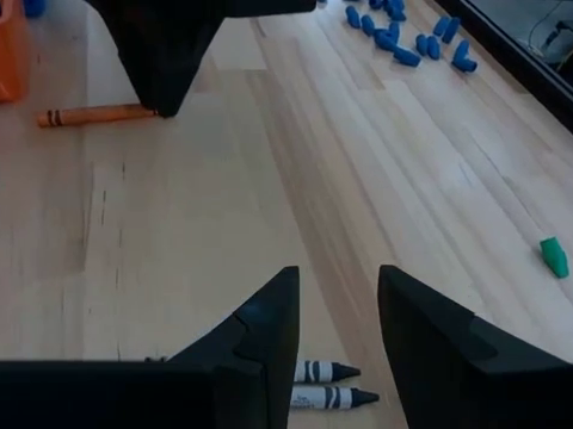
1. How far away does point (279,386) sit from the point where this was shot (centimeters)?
7.1 cm
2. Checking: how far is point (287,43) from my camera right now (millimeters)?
348 mm
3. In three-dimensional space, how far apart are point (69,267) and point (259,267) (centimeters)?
8.9 cm
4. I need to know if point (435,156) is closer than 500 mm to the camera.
yes
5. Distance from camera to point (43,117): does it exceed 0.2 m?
yes
